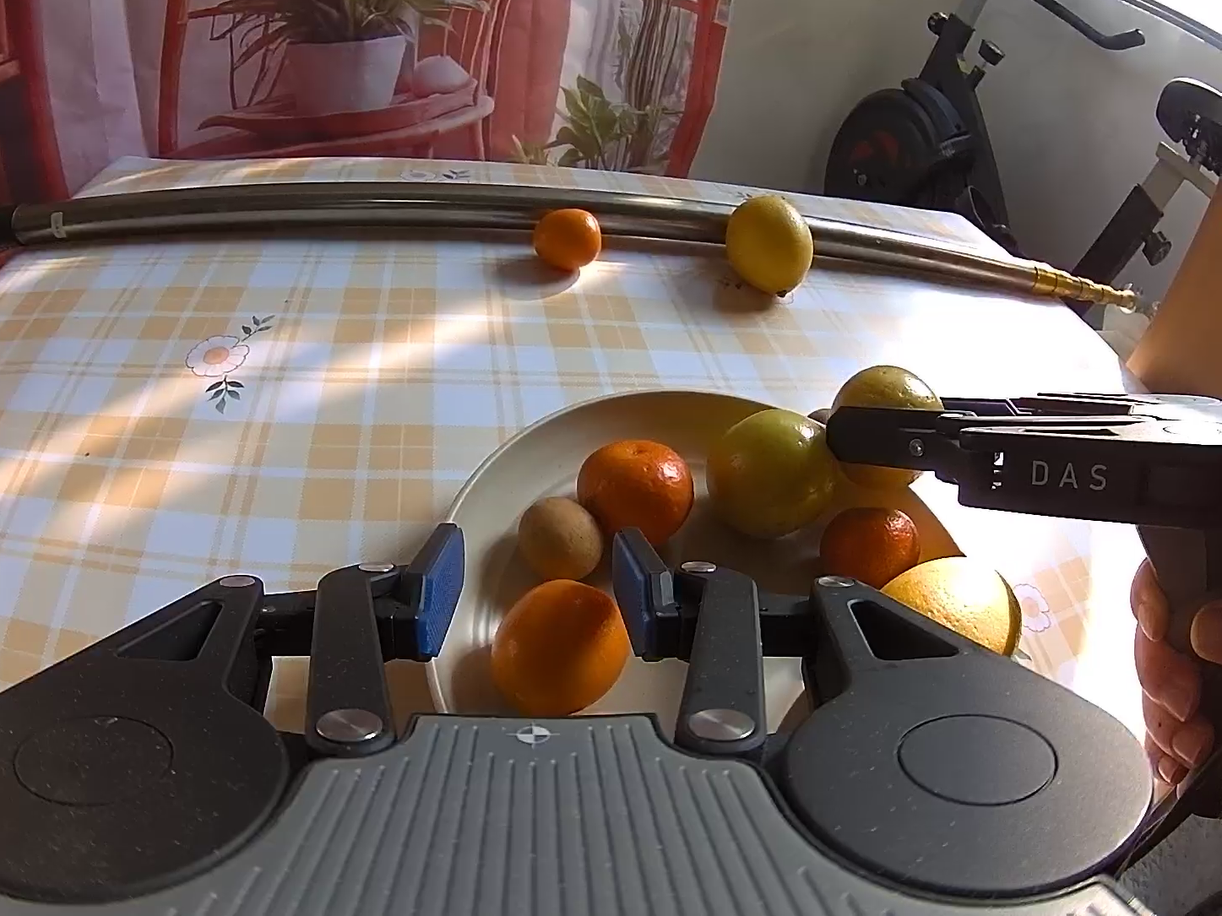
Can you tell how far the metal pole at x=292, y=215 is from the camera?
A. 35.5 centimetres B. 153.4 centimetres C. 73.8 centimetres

A

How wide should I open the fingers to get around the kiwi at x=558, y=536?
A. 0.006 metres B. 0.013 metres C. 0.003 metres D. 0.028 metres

D

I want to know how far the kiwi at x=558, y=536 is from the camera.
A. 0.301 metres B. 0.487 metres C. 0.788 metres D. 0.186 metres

D

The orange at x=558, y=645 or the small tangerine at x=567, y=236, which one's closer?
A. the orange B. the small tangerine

A

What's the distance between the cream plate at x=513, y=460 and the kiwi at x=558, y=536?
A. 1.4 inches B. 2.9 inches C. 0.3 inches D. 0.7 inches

A

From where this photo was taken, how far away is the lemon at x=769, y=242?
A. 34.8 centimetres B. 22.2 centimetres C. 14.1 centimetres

A

